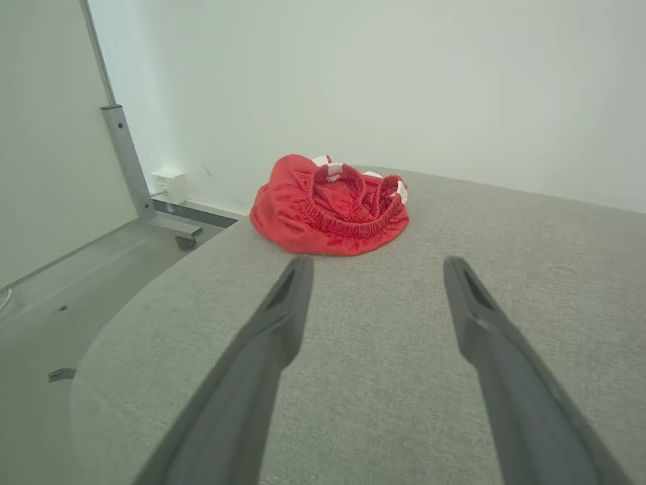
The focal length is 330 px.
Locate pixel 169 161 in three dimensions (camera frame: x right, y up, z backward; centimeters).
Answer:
(-45.2, 24.1, -104.0)

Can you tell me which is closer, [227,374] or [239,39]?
[227,374]

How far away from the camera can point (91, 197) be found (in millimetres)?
898

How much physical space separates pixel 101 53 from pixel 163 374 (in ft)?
2.951

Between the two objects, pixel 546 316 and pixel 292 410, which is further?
pixel 546 316

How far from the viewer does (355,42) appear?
661 millimetres

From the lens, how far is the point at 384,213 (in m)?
0.359

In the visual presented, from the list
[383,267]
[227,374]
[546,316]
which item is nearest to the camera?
[227,374]

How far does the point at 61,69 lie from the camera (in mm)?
777

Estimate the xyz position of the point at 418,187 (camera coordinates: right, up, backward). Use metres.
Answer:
(0.143, 0.082, -0.475)

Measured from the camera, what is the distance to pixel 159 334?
0.274 meters

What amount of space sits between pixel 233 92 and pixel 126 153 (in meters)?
0.345

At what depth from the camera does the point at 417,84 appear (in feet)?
2.103

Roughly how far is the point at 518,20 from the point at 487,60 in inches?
2.96

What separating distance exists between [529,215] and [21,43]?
98.6 cm

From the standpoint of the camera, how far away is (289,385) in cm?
22.4

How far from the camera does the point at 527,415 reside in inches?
2.20

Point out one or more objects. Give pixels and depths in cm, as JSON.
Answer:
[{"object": "metal leg", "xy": [127, 166], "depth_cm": 95.0}]
